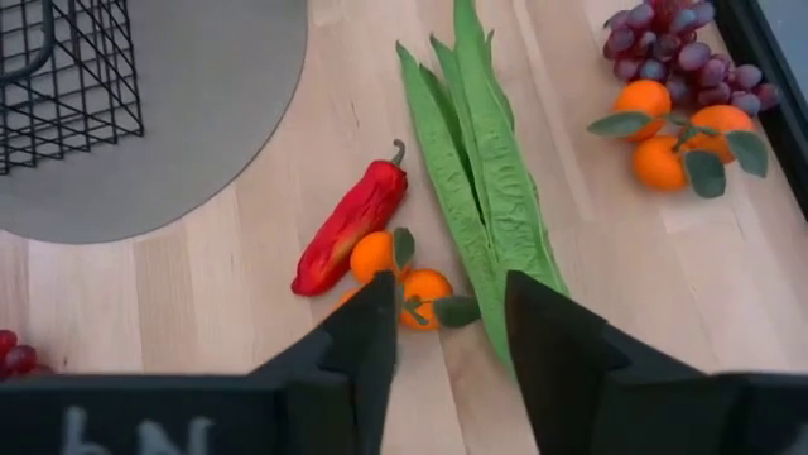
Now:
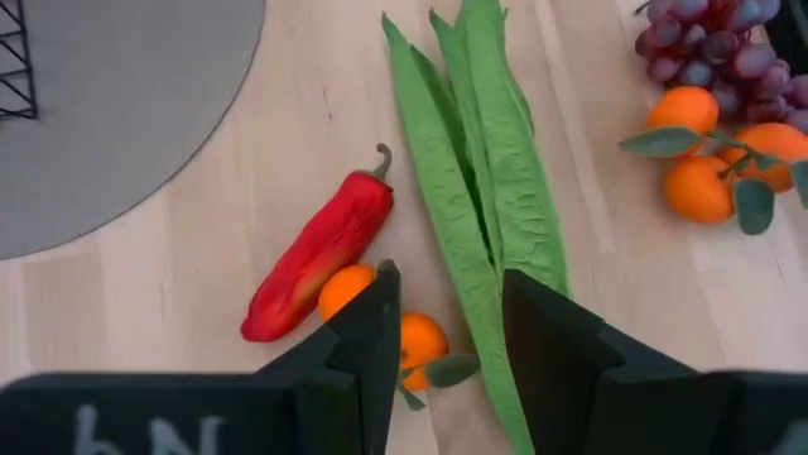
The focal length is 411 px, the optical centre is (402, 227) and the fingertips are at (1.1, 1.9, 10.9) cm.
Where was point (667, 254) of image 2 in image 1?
[638, 219]
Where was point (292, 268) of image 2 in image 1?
[329, 234]
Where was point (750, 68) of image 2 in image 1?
[690, 62]
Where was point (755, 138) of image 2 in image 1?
[701, 117]
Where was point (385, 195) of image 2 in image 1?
[400, 177]
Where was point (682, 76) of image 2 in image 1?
[641, 73]
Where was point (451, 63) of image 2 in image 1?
[448, 75]
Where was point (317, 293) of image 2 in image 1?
[349, 255]
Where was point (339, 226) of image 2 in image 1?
[364, 201]
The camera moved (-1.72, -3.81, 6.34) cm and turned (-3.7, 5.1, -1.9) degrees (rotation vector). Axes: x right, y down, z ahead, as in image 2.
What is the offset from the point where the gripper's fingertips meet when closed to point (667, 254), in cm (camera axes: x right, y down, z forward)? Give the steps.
Match in image 1: (638, 219)
Lens distortion: small
With the camera's turn undone = (638, 219) rotated by (3.7, -5.1, 1.9) degrees = (593, 200)
Parallax in x = 593 − 667 = -74 px
Pixels from centre = 593 − 402 = 191 px
Depth = (focal length × move right − pixels from centre × move ahead) / parallax = (411 × (-1.72) − 191 × 6.34) / (-74) = (-706.92 − 1210.94) / (-74) = -1917.86 / (-74) = 25.9 cm
Right of the camera ≈ 16.9 cm
Down from the camera ≈ 1.7 cm
From the fingertips = (right, down, depth) − fingertips = (16.9, 1.7, 25.9) − (1.1, 1.9, 10.9) = (15.8, -0.2, 15.0) cm
If I closed now, would that point be between the fingertips? no
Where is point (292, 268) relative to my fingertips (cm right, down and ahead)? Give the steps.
Match in image 1: (329, 234)
Lens distortion: small
With the camera's turn undone = (329, 234) rotated by (3.7, -5.1, 1.9) degrees = (291, 204)
Parallax in y = 204 − 268 = -64 px
Pixels from centre = 204 − 227 = -23 px
Depth = (focal length × move down − pixels from centre × move ahead) / parallax = (411 × (-3.81) − (-23) × 6.34) / (-64) = (-1565.91 − (-145.82)) / (-64) = -1420.09 / (-64) = 22.2 cm
Right of the camera = (x − centre x) × depth / focal length = (292 − 402) × 22.2 / 411 = -5.9 cm
Down from the camera = (y − centre y) × depth / focal length = (268 − 227) × 22.2 / 411 = 2.2 cm
From the fingertips = (right, down, depth) − fingertips = (-5.9, 2.2, 22.2) − (1.1, 1.9, 10.9) = (-7.0, 0.3, 11.3) cm
If I closed now, would that point be between the fingertips? no
